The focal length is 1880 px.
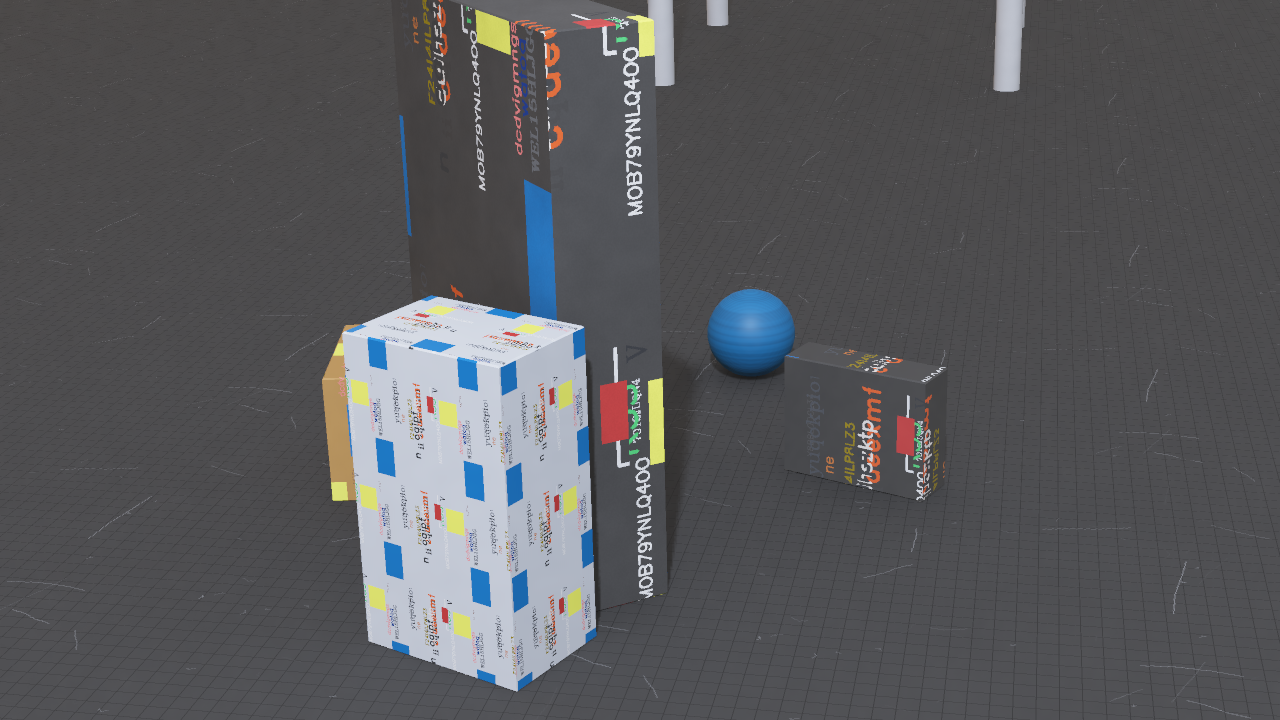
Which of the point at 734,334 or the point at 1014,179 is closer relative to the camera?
the point at 734,334

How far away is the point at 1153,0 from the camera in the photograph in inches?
99.98

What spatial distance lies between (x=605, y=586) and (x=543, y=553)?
79 mm

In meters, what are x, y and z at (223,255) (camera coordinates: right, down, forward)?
(-0.337, -0.084, 1.517)

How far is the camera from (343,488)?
1.050 meters

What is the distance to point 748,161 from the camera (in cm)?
176.2

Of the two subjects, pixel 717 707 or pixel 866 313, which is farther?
pixel 866 313

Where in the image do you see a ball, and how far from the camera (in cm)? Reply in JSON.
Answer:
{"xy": [751, 332], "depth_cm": 118.9}

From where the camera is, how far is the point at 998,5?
6.554 feet

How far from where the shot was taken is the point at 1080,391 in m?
1.182

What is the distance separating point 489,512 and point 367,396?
7.9 cm

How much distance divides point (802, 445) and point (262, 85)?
4.160 feet

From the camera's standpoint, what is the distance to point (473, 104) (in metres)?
0.905

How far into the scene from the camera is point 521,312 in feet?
2.947

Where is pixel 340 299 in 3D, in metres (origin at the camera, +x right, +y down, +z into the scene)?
(-0.223, -0.045, 1.400)

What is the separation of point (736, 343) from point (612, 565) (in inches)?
12.09

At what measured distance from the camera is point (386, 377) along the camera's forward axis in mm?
836

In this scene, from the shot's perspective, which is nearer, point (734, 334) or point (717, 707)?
point (717, 707)
